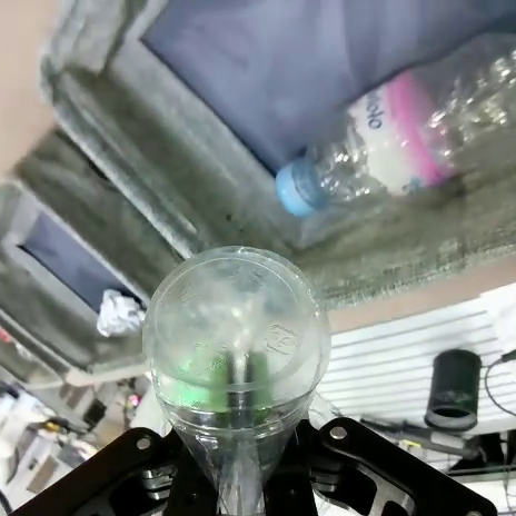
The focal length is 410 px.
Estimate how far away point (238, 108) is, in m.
0.242
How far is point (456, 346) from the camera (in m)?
0.517
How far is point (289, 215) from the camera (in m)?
0.283
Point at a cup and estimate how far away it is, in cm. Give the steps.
Pixel: (237, 335)
Endpoints: (167, 418), (327, 327)
Span in pixels = √((327 - 167)² + (418 - 327)²) = 184 px
Actual span ≈ 4.5 cm
Depth = focal length × actual span / span in pixels = 410 × 4.5 / 184 = 10.0 cm
